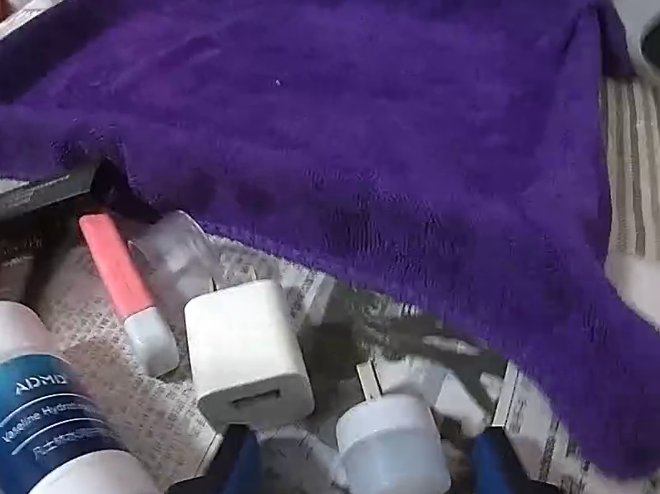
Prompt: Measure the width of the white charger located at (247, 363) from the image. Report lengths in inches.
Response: 1.0 inches

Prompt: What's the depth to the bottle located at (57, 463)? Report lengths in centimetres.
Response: 8.7 centimetres

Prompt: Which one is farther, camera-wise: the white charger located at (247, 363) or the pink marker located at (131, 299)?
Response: the pink marker

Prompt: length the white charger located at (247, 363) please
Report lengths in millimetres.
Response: 37 millimetres

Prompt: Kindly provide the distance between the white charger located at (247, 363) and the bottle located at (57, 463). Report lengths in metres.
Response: 0.048 metres

